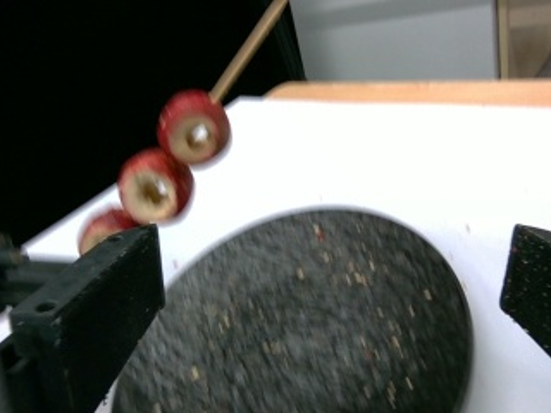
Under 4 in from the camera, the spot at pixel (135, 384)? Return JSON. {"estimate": false}
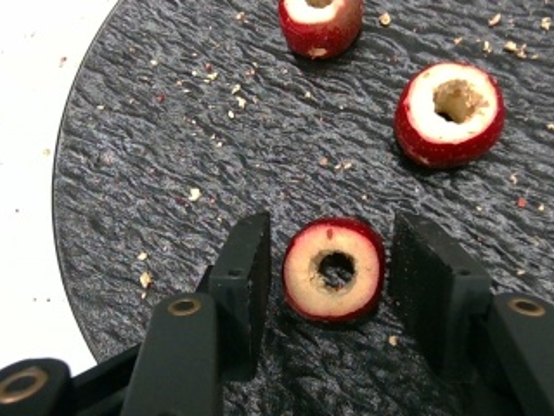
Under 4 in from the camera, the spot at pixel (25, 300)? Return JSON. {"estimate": false}
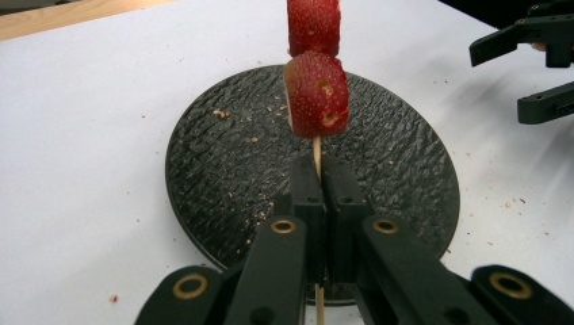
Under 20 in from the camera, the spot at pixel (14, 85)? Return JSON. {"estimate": true}
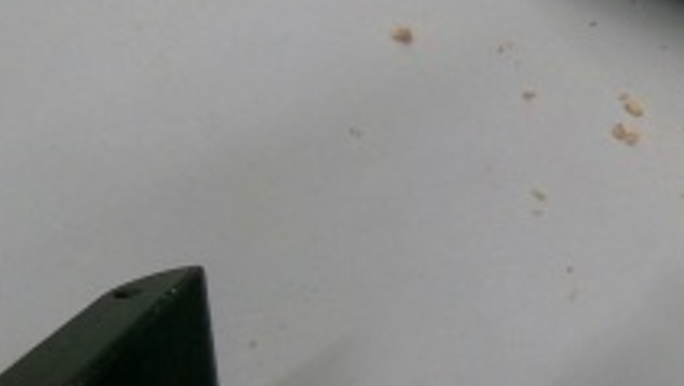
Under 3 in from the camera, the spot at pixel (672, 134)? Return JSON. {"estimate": false}
